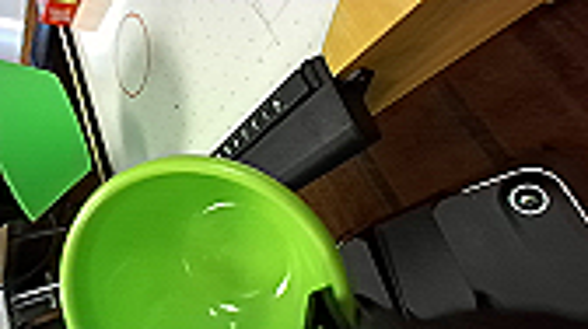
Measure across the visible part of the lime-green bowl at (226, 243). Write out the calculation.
Physical span ≈ 11.1 cm
Endpoints: (68, 243), (330, 243)
Span in the image = 330 − 68 = 262 px
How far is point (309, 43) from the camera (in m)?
0.26
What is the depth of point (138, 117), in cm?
49.7
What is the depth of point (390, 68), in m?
0.26
